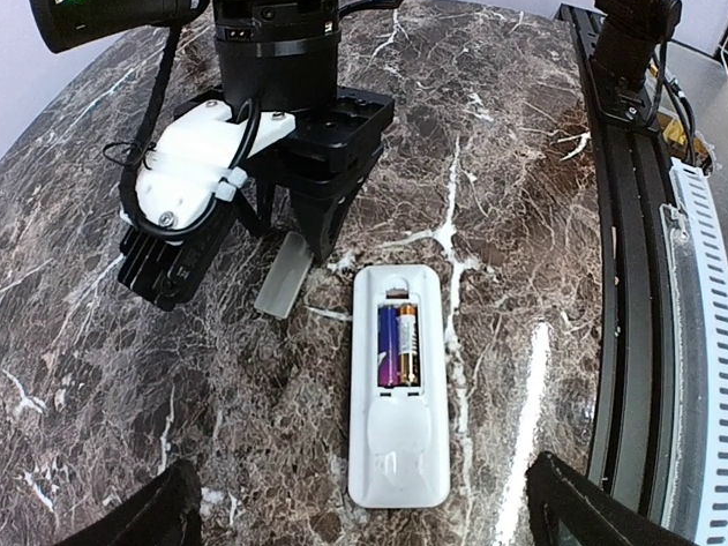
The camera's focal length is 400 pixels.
Operator: How far is the batteries located at <397, 345> to the remote control located at <399, 389>?
Robot: 2.3cm
Operator: Compare the depth of the remote control located at <399, 389> and point <592, 174>. Which is farther?
Robot: point <592, 174>
Operator: Please report the distance between the lens and point <663, 282>.
Robot: 22.4cm
Operator: How far off is the batteries located at <397, 345> from whoever took this picture?
Robot: 20.0cm
Operator: I want to know how far point <126, 477> is from the camera.
Robot: 18.5cm
Operator: i need the depth for point <293, 494>
Robot: 18.2cm
